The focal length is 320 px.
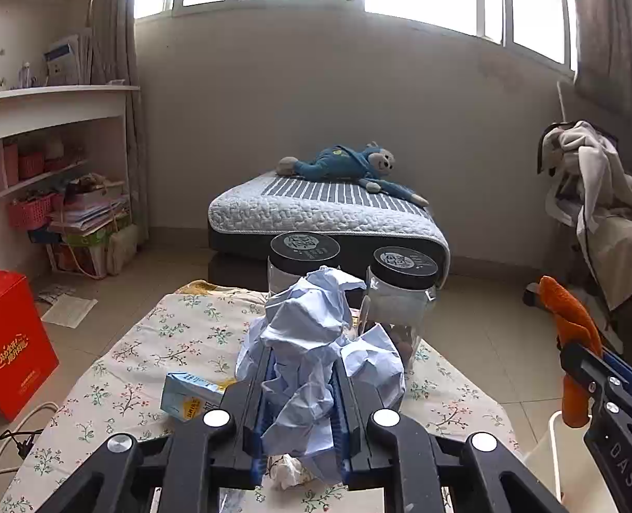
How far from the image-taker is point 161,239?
4.449ft

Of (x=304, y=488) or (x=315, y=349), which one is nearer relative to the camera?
(x=315, y=349)

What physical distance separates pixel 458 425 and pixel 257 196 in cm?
64.0

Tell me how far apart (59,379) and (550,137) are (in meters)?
1.754

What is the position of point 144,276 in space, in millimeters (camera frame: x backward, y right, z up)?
(-1110, -661, -70)

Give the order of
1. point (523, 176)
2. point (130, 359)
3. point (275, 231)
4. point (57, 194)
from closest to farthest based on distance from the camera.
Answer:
point (130, 359) → point (275, 231) → point (57, 194) → point (523, 176)

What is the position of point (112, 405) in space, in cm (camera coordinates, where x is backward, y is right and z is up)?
(-31.7, -26.1, -18.8)

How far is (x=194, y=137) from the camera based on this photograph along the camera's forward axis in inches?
46.88

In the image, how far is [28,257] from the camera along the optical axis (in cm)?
96.1

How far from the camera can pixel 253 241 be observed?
722 millimetres

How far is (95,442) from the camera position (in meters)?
0.262

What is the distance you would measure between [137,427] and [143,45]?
143.2 cm

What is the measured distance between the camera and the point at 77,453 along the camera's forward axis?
0.783 ft

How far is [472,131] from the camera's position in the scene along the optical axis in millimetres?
1119

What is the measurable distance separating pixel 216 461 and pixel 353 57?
4.194ft

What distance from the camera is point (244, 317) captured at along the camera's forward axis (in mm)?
515

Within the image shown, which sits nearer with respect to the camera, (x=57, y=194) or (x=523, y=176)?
(x=57, y=194)

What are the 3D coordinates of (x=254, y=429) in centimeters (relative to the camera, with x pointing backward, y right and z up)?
(-7.3, -1.6, -4.5)

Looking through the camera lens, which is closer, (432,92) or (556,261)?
(432,92)

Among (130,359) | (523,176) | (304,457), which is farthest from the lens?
(523,176)

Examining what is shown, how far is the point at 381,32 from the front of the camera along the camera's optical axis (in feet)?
3.249

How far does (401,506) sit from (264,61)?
51.56 inches

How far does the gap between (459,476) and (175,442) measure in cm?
7.0
